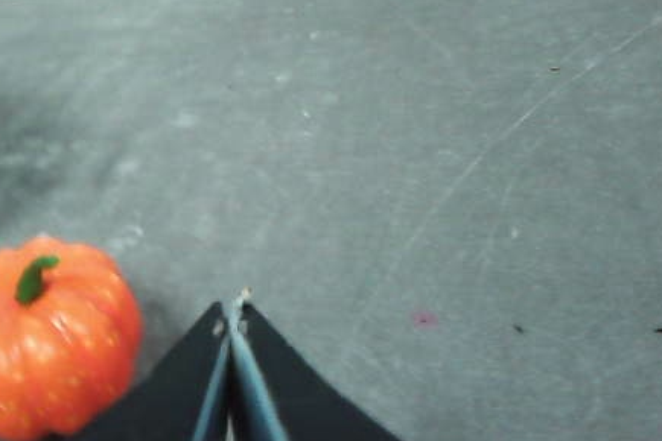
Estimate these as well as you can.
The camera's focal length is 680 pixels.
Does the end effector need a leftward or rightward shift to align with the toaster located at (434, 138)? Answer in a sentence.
No toaster in view, so I can't say.

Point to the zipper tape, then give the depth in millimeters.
I can't spot any zipper tape.

